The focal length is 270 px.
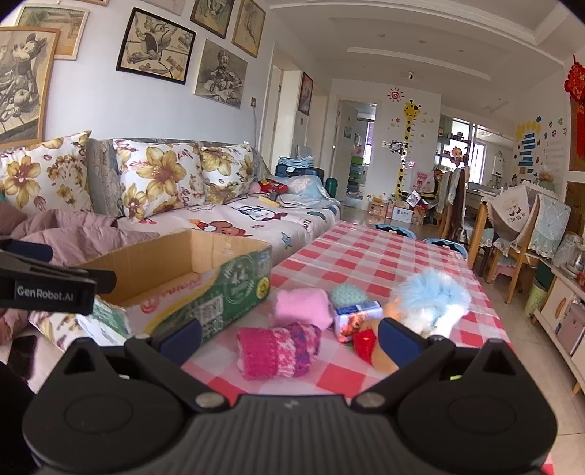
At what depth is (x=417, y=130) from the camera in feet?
11.967

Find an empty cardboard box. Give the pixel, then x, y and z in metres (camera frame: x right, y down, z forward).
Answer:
(191, 291), at (-0.117, 0.041, 0.302)

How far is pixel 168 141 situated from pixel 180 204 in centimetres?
42.9

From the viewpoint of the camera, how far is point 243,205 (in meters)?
1.557

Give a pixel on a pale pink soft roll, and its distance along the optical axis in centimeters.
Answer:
(301, 307), 38.2 centimeters

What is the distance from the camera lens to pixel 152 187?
1030mm

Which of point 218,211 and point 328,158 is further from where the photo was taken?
point 328,158

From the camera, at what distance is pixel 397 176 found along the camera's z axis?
13.028ft

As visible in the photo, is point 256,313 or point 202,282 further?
point 256,313

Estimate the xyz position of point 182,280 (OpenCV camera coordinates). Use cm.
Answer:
(-21.5, 4.7, 51.0)

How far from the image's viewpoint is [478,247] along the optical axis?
1.874 metres

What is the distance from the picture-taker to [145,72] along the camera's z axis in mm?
1037

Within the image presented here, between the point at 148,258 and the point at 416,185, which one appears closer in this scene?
the point at 148,258

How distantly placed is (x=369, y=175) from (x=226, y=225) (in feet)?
11.547

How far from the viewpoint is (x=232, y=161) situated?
153.1 centimetres

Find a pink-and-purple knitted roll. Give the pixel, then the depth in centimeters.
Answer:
(277,351), 28.5 centimeters

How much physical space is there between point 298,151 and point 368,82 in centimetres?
193.9

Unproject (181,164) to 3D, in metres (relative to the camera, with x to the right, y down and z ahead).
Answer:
(-0.518, -0.437, 1.169)

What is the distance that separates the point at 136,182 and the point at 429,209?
13.406 feet

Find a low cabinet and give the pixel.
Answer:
(563, 321)

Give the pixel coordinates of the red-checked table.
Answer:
[365, 255]

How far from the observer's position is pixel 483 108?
10.224 ft

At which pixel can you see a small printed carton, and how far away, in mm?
(356,320), 375 mm
